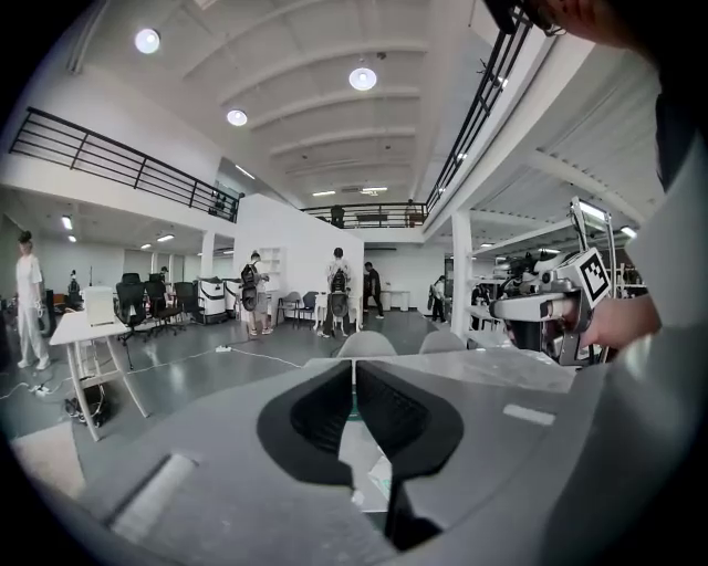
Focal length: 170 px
**Question:** depth check: the surface at (x=345, y=159) beyond the surface at (x=215, y=228)?
**Answer:** yes

**Question:** Between the surface at (x=364, y=199) and the surface at (x=293, y=286), which is at greater depth?
**Answer:** surface at (x=364, y=199)

**Question:** If you measured straight from the surface at (x=345, y=159) to the surface at (x=462, y=245) with a ruler, what would you get (m)? Roughly is fine. Digits only.
**Answer:** 5.7

**Question:** Give me the range from the camera to the surface at (x=464, y=208). Report lengths in m. Roughly is fine. Digits only.
**Answer:** 2.6

